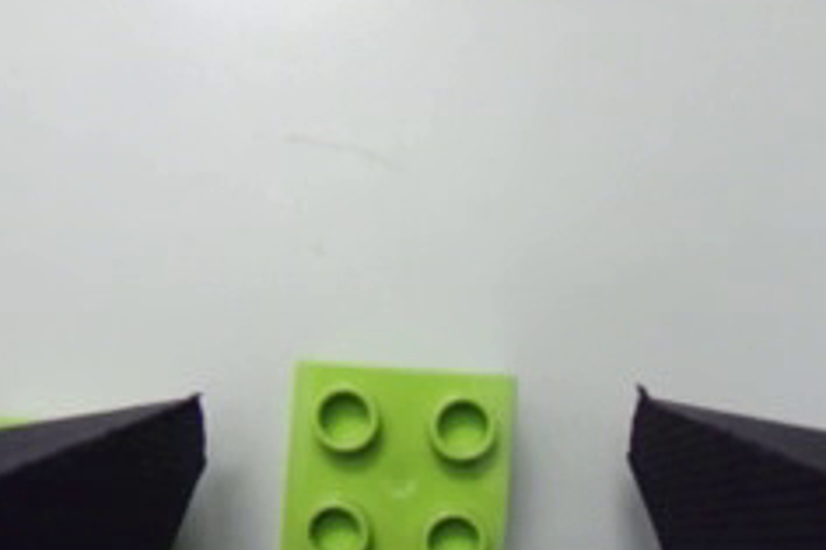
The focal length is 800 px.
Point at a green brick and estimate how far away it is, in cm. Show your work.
Pixel: (397, 460)
Edge pixels: (289, 468), (509, 485)
Span in pixels = √((509 - 289)² + (485 - 468)²) = 221 px
Physical span ≈ 3.0 cm
Distance = focal length × physical span / span in pixels = 800 × 3.0 / 221 = 10.9 cm
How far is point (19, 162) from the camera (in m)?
0.136
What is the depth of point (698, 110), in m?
0.141
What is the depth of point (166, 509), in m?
0.101
